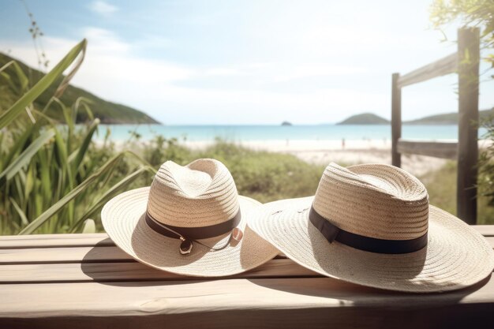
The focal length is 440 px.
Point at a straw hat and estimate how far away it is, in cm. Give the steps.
Position in the image: (188, 222)
Endpoints: (104, 207), (276, 250)
Size in pixels = √((276 - 104)² + (250 - 207)²) = 177 px
True size ≈ 35.0 cm
Distance = focal length × true size / size in pixels = 440 × 35.0 / 177 = 87.0 cm
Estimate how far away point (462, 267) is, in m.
0.82
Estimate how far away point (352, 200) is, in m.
0.81
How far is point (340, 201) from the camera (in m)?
0.82
